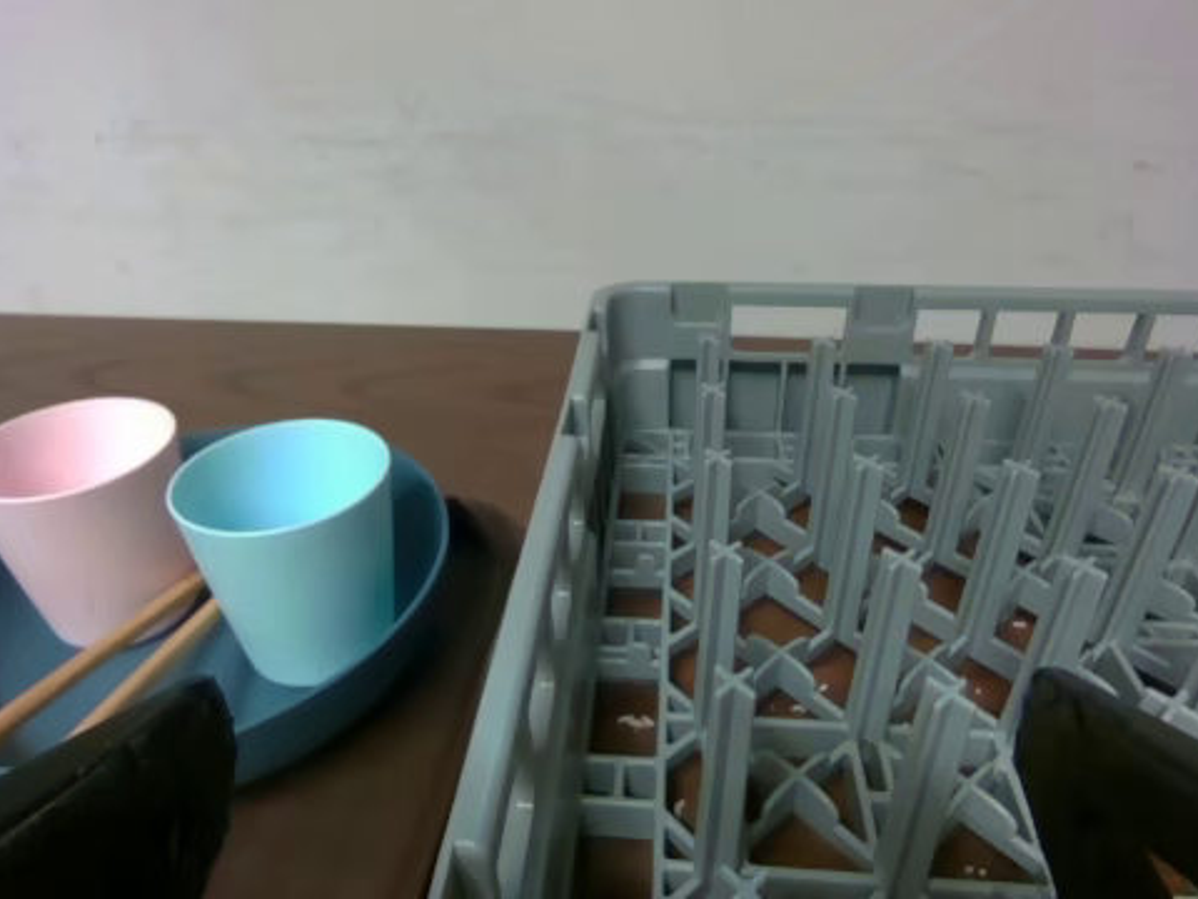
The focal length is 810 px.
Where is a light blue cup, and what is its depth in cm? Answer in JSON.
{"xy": [278, 498], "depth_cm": 31.6}
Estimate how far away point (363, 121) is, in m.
0.559
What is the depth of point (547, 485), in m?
0.207
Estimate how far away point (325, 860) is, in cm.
25.6
